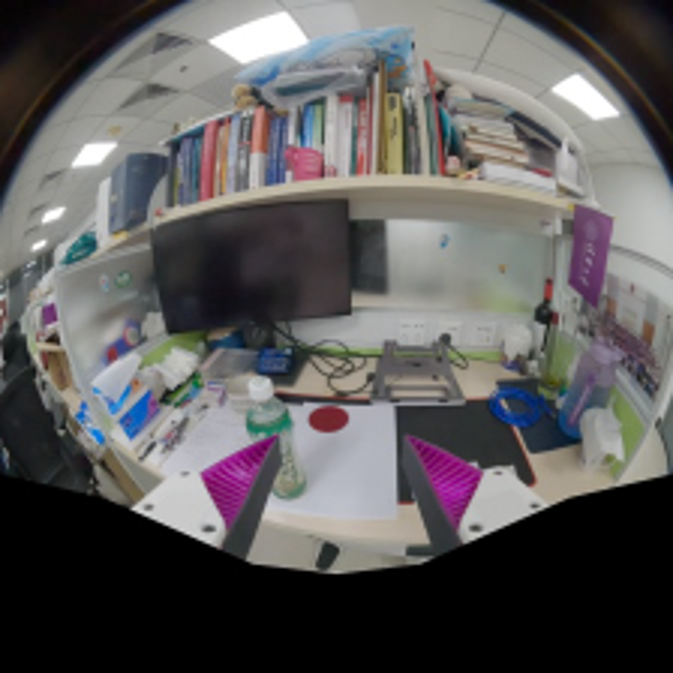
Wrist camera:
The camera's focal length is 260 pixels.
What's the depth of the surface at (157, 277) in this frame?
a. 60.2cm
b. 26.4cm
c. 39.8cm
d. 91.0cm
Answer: a. 60.2cm
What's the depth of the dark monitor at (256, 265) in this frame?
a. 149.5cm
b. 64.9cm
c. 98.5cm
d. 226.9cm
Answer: b. 64.9cm
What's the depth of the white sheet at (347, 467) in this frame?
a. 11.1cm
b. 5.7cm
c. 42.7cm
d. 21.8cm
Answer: c. 42.7cm
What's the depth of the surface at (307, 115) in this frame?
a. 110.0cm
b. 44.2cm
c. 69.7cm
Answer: b. 44.2cm
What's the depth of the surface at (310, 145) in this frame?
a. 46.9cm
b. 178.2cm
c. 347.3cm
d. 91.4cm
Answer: a. 46.9cm
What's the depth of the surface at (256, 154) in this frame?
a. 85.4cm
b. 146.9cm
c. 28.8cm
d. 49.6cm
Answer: d. 49.6cm
